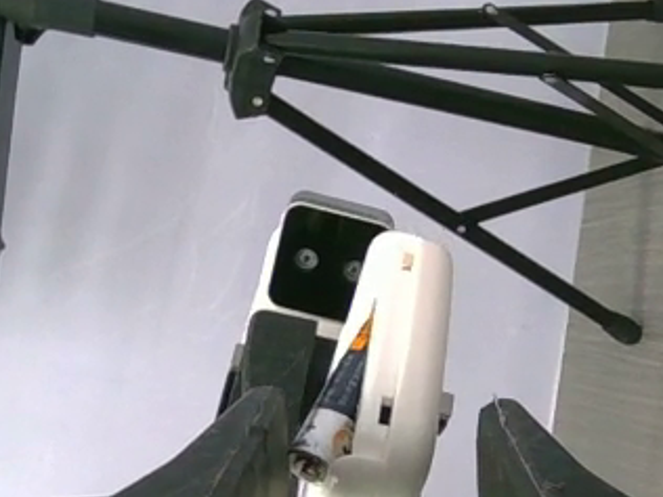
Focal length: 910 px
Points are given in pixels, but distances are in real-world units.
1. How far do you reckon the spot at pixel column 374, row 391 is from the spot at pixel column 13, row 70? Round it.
46 centimetres.
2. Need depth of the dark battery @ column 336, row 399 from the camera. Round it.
15 centimetres.
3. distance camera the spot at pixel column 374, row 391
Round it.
15 centimetres.
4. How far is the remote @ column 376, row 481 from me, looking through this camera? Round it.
14 centimetres.
